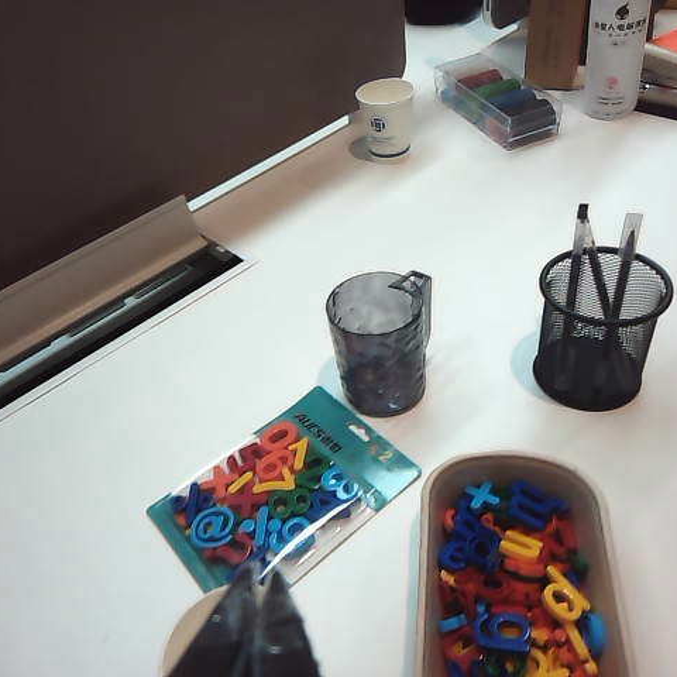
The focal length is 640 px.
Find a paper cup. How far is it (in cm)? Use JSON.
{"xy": [385, 99], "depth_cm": 80.7}
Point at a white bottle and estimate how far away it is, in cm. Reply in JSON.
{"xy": [617, 24], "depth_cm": 74.9}
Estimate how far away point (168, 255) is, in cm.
75.9
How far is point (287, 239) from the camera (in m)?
0.749
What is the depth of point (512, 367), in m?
0.556
